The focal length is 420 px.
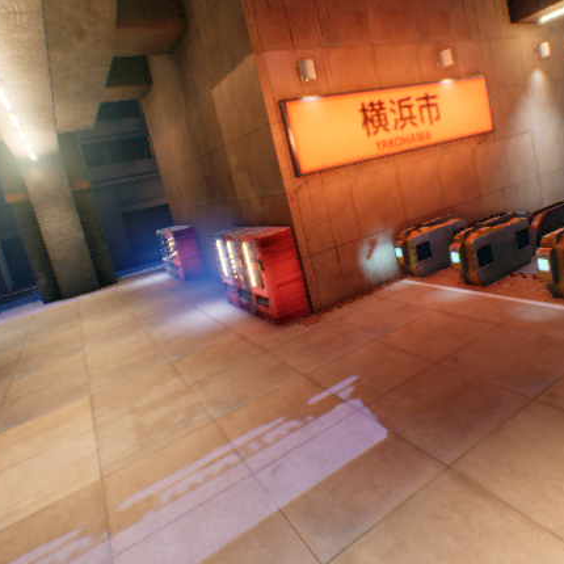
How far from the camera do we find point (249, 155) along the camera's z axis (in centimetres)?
1008

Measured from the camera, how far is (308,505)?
4.44 metres

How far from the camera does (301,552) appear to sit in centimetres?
397

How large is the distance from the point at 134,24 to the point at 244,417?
10024 mm

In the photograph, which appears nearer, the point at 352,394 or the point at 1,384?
the point at 352,394

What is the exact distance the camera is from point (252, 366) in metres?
7.88

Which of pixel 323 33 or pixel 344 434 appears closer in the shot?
pixel 344 434

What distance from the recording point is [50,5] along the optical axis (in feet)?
25.2

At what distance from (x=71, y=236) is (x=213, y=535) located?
17825 millimetres

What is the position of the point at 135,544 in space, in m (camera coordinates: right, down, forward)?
(-1.39, 2.53, 4.65)

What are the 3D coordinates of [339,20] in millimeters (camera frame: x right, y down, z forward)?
(1338, -6129, 9027)

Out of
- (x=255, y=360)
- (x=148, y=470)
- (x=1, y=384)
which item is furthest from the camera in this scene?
(x=1, y=384)

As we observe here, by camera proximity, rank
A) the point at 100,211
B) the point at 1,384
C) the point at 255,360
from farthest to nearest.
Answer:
the point at 100,211 > the point at 1,384 > the point at 255,360

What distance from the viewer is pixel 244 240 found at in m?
9.78

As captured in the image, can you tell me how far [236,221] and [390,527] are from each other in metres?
9.60

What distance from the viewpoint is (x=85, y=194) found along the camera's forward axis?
64.8ft

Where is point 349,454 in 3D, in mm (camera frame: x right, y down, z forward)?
(790, 1900, 4956)

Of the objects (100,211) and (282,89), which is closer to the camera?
(282,89)

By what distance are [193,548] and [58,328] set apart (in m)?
12.1

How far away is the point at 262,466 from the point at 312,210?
5.65m

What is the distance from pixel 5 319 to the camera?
18634 mm

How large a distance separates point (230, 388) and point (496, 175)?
10.0m

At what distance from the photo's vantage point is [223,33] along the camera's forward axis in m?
9.21
